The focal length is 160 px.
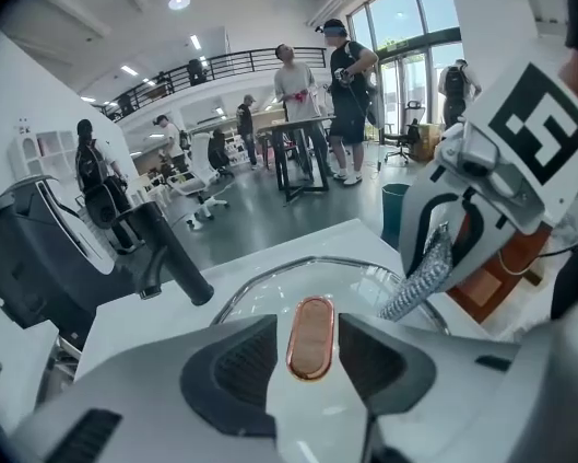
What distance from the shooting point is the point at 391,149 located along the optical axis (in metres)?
2.531

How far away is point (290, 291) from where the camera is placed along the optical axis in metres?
0.258

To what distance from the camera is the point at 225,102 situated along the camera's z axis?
421.2cm

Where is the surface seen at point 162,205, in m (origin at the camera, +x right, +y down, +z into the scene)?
(-2.914, -0.589, 3.268)

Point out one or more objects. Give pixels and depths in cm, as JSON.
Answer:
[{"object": "lid", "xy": [362, 284], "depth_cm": 23.9}]

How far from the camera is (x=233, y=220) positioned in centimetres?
180.1

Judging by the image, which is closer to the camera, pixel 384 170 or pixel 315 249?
pixel 315 249

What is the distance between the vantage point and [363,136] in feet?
4.990

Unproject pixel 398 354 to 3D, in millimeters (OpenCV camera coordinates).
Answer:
(38, 45, 43)

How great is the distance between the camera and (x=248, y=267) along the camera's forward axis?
1.048 feet

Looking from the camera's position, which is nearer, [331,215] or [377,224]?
[377,224]

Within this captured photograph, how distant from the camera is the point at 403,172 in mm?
1925

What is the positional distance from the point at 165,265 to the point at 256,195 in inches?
84.43

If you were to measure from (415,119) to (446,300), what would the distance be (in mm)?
3331

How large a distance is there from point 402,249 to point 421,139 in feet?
10.203

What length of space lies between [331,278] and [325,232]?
129mm

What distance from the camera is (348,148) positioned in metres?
1.676

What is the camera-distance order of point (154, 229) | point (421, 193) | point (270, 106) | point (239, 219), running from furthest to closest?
point (270, 106) > point (239, 219) > point (154, 229) > point (421, 193)
